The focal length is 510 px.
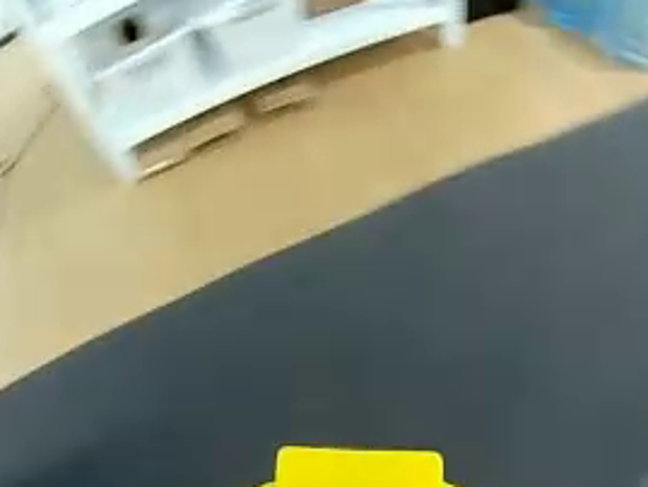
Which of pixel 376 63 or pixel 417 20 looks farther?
pixel 376 63

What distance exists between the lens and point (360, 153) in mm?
1351

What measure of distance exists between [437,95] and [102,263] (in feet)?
3.48

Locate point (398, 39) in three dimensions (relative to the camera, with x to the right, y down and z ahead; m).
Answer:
(0.241, -0.691, 1.603)

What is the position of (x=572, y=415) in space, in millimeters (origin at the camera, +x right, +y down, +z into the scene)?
(131, 89, 233)

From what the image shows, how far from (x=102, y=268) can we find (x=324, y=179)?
636mm

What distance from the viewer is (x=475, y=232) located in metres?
0.30

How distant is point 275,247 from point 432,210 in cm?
93.0

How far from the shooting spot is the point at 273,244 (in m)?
1.23

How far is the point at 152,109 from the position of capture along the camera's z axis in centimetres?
132.7

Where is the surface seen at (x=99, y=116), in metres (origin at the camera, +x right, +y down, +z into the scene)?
(-0.605, -0.352, 1.253)

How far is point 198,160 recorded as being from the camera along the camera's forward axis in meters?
1.43

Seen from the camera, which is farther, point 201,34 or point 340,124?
point 340,124

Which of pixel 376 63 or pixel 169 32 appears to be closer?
pixel 169 32

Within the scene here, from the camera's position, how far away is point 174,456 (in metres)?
0.26

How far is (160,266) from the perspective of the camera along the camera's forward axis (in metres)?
1.25

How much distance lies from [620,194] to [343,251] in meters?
0.19

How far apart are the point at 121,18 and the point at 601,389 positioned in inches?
48.59

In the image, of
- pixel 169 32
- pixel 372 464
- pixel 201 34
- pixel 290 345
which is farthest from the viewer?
pixel 201 34

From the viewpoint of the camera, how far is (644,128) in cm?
33.3

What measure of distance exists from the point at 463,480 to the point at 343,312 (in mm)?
116

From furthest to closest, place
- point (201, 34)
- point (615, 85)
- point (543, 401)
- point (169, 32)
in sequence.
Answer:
1. point (615, 85)
2. point (201, 34)
3. point (169, 32)
4. point (543, 401)

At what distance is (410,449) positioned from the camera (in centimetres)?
24.0
